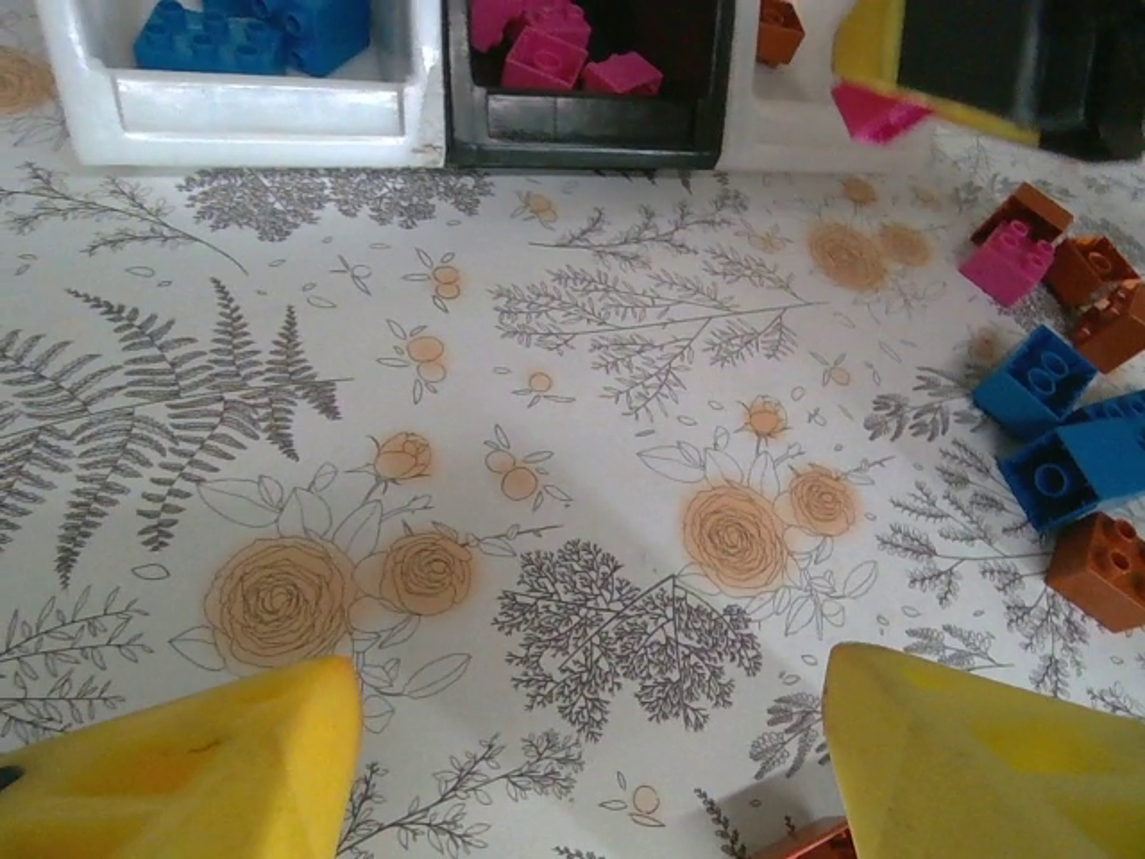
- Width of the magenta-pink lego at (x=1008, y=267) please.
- roughly 3.6 cm
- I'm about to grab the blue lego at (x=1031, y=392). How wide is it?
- roughly 3.3 cm
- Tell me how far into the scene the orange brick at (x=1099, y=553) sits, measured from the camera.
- roughly 25.6 cm
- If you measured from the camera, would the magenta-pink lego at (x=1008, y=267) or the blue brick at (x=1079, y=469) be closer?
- the blue brick
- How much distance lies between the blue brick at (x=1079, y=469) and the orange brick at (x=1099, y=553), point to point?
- roughly 3.3 cm
